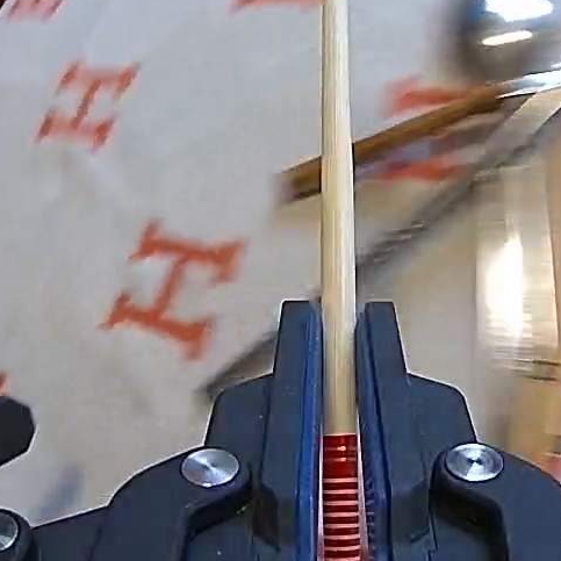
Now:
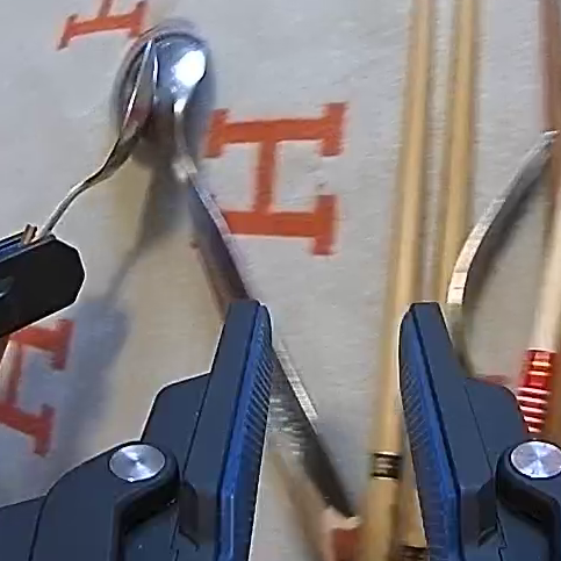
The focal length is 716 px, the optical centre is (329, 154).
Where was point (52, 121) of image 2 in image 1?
[228, 71]
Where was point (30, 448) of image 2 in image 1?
[181, 355]
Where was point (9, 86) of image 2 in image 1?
[179, 36]
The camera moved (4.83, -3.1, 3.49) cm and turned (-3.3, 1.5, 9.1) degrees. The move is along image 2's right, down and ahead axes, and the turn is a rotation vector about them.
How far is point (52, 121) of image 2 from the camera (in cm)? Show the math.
Same point in image 1: (228, 71)
Lens distortion: too large to triangulate
Depth ≈ 25.5 cm
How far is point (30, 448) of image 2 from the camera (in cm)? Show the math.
Same point in image 1: (181, 355)
Lens distortion: too large to triangulate
Depth ≈ 19.8 cm
